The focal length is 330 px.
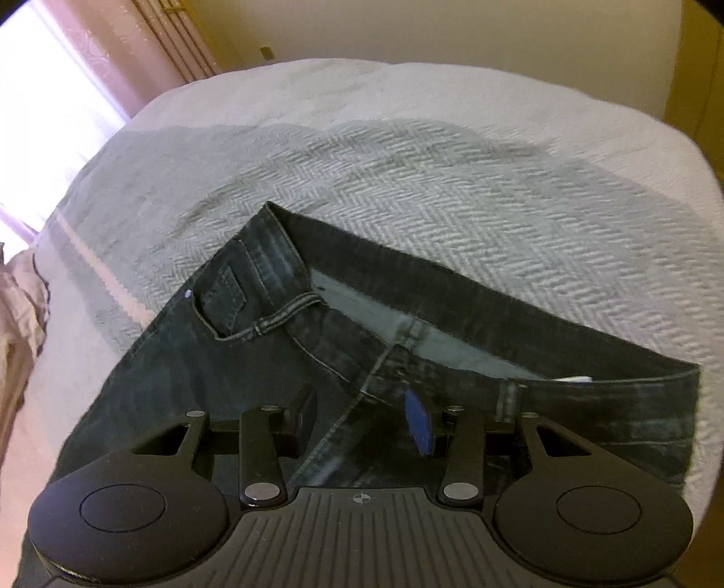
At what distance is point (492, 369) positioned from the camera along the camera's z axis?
18.9 centimetres

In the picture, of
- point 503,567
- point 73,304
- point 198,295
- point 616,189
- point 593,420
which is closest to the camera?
point 503,567

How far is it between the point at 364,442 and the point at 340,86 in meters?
0.443

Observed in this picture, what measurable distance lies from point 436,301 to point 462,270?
0.030 meters

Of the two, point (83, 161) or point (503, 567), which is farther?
point (83, 161)

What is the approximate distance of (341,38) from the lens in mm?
1071

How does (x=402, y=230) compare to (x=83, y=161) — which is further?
(x=83, y=161)

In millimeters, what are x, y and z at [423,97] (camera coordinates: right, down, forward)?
(87, -244, 338)

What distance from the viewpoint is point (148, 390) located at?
278 millimetres

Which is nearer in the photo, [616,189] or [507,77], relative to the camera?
[616,189]

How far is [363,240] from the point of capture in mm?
261

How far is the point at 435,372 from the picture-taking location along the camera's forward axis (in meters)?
0.199

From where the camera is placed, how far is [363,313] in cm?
23.7

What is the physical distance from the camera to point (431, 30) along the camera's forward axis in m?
0.878

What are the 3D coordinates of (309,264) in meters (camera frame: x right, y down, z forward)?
(-0.033, -0.032, 0.271)

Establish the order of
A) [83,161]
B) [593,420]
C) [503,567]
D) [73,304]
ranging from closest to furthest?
[503,567], [593,420], [73,304], [83,161]

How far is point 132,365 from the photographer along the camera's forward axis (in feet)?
0.990

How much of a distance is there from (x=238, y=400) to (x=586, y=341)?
24.6cm

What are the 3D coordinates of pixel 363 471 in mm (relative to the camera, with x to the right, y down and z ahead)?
(8, 101, 185)

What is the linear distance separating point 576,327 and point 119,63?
6.214 ft

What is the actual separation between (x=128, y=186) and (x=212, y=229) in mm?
351

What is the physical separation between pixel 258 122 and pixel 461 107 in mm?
283

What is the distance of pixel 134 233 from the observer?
424mm
